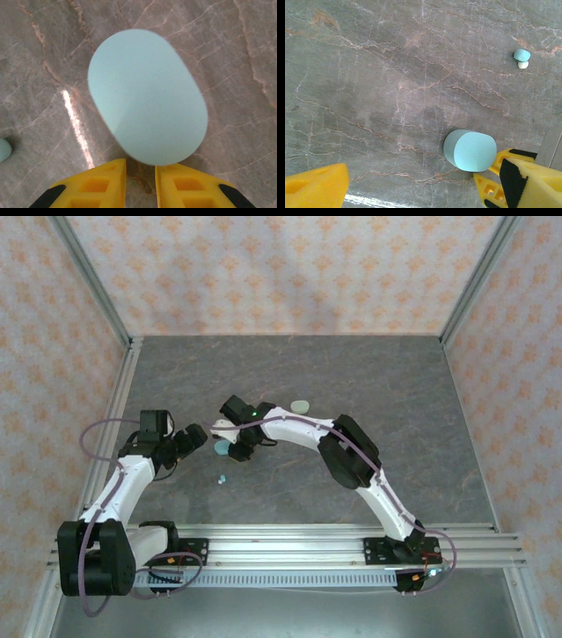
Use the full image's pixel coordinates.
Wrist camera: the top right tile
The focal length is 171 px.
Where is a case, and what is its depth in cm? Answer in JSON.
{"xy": [471, 151], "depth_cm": 17.0}
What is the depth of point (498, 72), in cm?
21.6
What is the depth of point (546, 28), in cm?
25.6
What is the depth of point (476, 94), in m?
0.202
